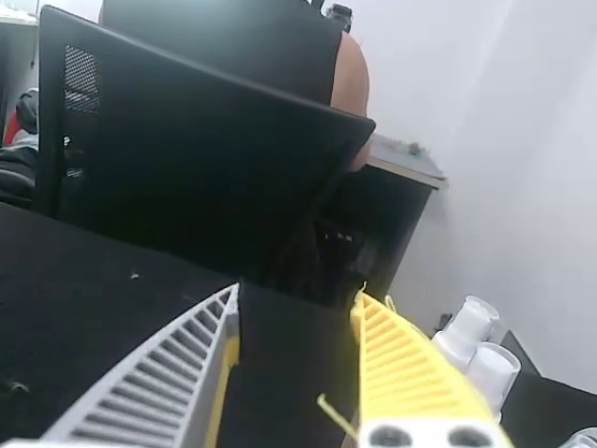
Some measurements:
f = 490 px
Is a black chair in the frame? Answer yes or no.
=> yes
